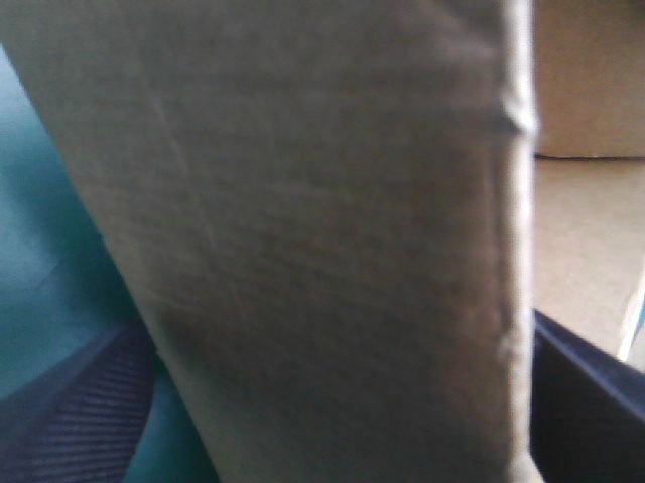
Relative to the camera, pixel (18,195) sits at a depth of 20.8 cm.
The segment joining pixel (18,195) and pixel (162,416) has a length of 11.5 cm.
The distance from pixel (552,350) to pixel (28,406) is 9.1 cm.
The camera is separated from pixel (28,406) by 8.0 cm.
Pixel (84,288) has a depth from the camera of 21.9 cm.
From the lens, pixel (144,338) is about 11.5 cm away.
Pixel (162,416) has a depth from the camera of 23.0 cm.
